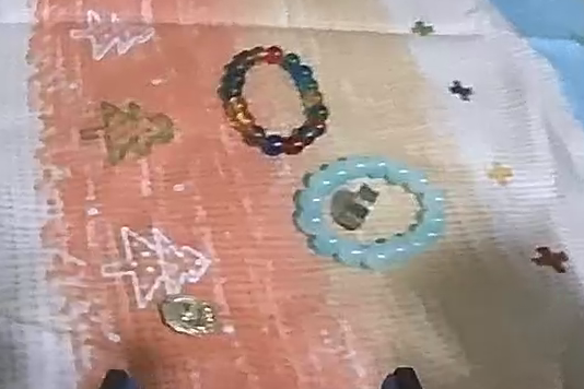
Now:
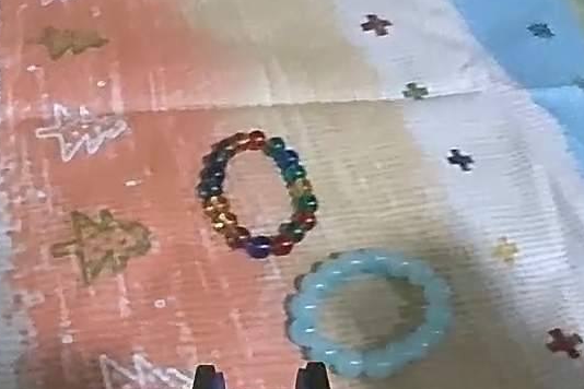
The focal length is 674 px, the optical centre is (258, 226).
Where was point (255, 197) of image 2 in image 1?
[271, 102]
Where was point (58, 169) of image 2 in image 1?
[89, 66]
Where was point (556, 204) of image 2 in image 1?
[547, 139]
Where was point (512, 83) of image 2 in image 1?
[512, 31]
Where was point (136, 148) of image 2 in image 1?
[162, 52]
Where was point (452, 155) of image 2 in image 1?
[453, 86]
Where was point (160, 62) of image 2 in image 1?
out of view
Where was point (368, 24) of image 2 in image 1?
out of view
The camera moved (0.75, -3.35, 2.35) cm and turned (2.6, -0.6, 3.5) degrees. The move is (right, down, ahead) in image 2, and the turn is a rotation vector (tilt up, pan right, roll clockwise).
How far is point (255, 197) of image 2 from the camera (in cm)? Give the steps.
Same point in image 1: (271, 102)
Lens distortion: small
Without the rotation = (271, 102) rotated by (-2.6, 0.6, -3.5) degrees = (271, 133)
Shift in y = 133 − 197 = -64 px
Pixels from centre = 133 − 226 = -93 px
Depth = (focal length × move down − pixels from centre × move ahead) ÷ shift = (674 × (-3.35) − (-93) × 2.35) ÷ (-64) = (-2257.9 − (-218.55)) ÷ (-64) = -2039.35 ÷ (-64) = 31.9 cm
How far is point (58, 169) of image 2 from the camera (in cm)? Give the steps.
Same point in image 1: (89, 66)
Lens distortion: too large to triangulate
Estimated depth ≈ 29.5 cm
